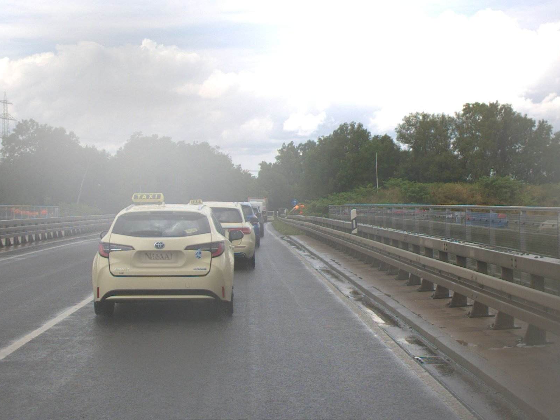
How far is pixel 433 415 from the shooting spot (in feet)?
27.6

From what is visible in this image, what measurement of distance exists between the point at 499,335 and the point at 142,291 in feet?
13.9

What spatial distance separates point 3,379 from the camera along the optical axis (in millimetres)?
9884

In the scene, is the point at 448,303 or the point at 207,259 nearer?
the point at 207,259

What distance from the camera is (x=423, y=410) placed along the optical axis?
860 centimetres

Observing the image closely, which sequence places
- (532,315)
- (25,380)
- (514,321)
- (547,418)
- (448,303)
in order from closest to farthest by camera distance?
(547,418), (25,380), (532,315), (514,321), (448,303)

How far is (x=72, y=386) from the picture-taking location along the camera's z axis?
9687 mm

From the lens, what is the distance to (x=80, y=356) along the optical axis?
11592 millimetres

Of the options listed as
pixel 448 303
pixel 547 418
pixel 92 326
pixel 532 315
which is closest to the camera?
pixel 547 418

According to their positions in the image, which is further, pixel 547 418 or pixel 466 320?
pixel 466 320

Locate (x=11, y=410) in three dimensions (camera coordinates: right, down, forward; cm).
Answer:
(-191, 141, 850)

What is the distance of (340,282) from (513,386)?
12.4 meters

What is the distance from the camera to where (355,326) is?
555 inches

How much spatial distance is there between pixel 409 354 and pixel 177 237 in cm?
370

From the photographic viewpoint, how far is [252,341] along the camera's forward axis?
502 inches

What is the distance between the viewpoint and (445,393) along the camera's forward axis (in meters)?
9.29

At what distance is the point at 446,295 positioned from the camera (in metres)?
16.7

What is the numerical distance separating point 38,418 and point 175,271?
595 centimetres

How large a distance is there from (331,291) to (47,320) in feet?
20.7

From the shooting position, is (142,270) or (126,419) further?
(142,270)

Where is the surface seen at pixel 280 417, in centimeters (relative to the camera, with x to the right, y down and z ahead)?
(0, 143, 829)

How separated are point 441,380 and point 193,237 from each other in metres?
4.93

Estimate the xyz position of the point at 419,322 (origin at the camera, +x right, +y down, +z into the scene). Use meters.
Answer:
(1.64, 1.32, 14.20)
